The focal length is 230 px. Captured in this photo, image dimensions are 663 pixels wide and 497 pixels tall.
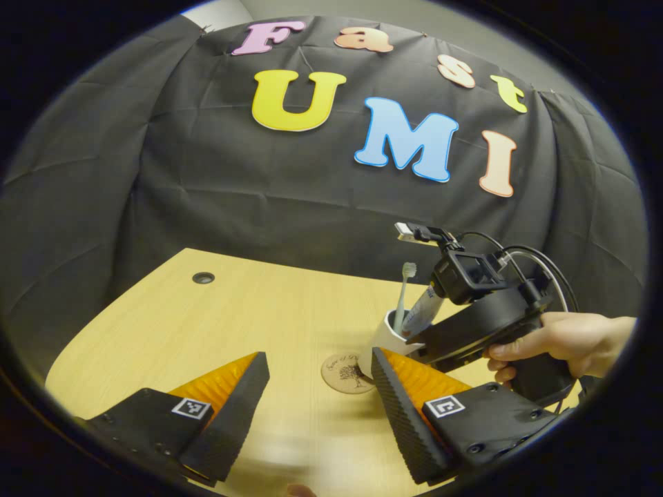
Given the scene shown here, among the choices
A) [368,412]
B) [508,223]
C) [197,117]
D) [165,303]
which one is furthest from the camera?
[508,223]

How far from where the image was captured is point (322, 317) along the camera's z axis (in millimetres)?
479

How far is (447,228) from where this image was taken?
30.94 inches

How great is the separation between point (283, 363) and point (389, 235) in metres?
0.627

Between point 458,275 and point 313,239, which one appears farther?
point 313,239

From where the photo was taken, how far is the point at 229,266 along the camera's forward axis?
2.008 feet

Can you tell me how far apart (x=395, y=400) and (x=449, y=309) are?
2.133ft

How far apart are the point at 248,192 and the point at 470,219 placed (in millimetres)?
879

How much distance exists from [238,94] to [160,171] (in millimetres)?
509

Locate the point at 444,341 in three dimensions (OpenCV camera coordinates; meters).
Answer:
(0.111, 0.101, 0.177)

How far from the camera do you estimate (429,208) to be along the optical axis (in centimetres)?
76.5

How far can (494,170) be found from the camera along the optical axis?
0.684 meters

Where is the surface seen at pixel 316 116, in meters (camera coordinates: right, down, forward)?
(-0.047, -0.560, 0.686)

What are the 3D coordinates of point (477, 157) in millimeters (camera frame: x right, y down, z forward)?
(594, -415, 676)

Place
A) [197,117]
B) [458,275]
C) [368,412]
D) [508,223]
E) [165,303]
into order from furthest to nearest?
[508,223]
[197,117]
[165,303]
[368,412]
[458,275]

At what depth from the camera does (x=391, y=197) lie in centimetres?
75.9

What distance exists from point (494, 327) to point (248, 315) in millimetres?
439

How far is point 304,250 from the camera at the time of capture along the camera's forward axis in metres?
0.829

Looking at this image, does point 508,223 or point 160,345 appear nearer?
point 160,345

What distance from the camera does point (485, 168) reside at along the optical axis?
686 mm

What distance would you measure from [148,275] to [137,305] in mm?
145

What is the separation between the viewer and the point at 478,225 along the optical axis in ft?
2.527

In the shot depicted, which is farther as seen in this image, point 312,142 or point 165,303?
point 312,142
